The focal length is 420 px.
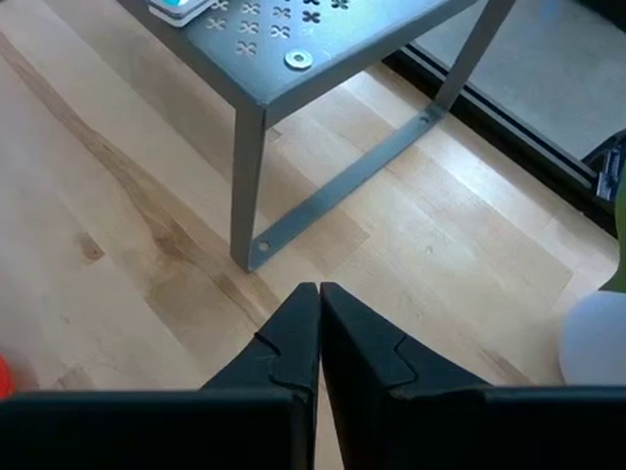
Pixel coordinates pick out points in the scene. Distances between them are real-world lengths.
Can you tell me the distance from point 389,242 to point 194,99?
0.572 ft

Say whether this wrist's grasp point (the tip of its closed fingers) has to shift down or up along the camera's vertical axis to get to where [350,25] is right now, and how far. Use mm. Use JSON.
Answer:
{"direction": "up", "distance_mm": 97}

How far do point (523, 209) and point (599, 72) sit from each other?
6.858 feet

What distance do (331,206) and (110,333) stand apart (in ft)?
0.51

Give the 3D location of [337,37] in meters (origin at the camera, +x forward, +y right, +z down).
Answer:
(0.156, 0.009, -0.072)

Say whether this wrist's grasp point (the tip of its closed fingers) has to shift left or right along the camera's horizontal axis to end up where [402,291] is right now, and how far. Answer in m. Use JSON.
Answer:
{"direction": "right", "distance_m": 0.051}

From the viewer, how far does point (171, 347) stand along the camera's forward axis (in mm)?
222

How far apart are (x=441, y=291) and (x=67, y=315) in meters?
0.22

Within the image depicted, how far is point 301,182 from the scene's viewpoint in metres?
0.29

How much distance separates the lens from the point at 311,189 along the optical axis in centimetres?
28.9

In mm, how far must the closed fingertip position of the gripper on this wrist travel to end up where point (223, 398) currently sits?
77

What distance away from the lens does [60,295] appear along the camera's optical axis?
0.22 m

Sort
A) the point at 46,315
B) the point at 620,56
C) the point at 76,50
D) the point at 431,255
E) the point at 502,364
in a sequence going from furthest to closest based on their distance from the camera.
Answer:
the point at 620,56 > the point at 76,50 > the point at 431,255 > the point at 502,364 > the point at 46,315

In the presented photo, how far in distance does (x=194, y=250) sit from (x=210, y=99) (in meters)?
0.12

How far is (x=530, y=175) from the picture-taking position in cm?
33.3

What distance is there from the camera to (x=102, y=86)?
298 millimetres

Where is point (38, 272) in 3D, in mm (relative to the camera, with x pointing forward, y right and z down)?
(226, -153, 21)

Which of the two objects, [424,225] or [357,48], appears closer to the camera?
[357,48]

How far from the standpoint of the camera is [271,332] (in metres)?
0.08

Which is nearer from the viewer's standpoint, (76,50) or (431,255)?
(431,255)

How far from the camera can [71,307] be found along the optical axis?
0.725ft

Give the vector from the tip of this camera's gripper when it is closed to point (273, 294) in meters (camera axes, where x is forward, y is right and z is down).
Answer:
(0.137, -0.027, 0.016)

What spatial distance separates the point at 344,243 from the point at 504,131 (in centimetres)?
16.5

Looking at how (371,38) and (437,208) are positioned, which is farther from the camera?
(437,208)

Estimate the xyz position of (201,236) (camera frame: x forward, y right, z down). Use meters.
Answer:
(0.256, -0.068, 0.001)

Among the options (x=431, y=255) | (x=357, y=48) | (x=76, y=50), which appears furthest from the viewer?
(x=76, y=50)

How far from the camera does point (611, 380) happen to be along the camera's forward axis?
0.21 meters
